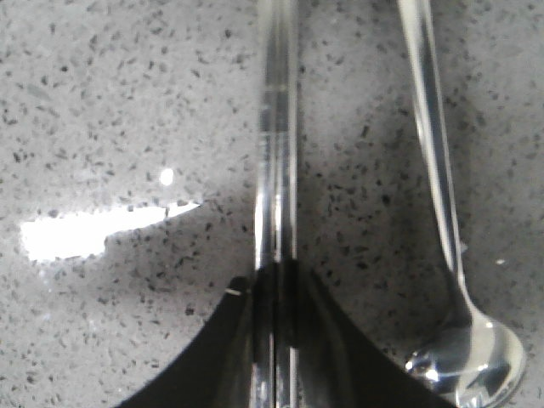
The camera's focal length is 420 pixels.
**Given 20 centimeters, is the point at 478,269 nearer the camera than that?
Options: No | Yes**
Yes

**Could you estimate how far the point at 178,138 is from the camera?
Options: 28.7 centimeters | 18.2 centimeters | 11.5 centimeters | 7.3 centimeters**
11.5 centimeters

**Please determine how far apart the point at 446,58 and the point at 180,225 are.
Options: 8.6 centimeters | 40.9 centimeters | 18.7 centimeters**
8.6 centimeters

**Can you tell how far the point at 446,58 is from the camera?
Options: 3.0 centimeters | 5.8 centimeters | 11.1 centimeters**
11.1 centimeters

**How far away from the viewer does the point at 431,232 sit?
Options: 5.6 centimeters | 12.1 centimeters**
12.1 centimeters

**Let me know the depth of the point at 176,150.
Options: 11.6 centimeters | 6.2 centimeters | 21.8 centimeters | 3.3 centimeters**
11.6 centimeters

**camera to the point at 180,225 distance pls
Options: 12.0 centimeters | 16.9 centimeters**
12.0 centimeters

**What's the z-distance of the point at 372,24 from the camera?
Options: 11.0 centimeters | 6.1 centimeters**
11.0 centimeters

